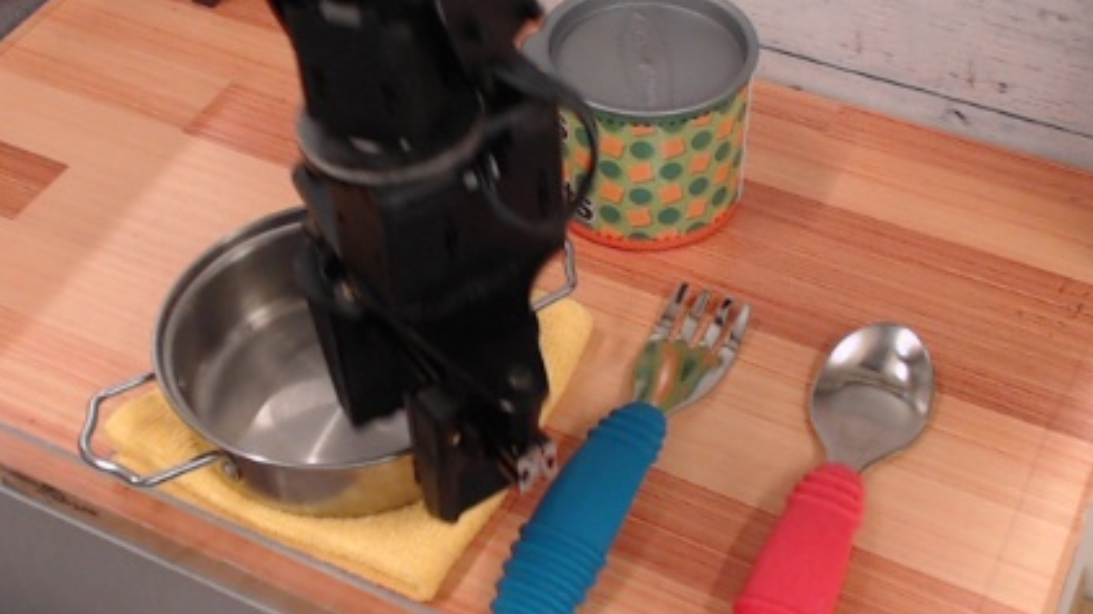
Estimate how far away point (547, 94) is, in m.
0.341
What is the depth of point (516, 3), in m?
0.325
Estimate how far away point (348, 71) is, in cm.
31.3
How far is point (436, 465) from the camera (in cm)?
36.1
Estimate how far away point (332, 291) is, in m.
0.384
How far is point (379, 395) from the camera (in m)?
0.416
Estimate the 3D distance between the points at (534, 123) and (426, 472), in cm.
9.0
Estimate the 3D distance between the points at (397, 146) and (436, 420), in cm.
6.5
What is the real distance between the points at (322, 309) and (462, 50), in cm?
10.5
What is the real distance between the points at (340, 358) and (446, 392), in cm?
5.4
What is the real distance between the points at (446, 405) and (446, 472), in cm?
1.9
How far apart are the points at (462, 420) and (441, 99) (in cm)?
7.5
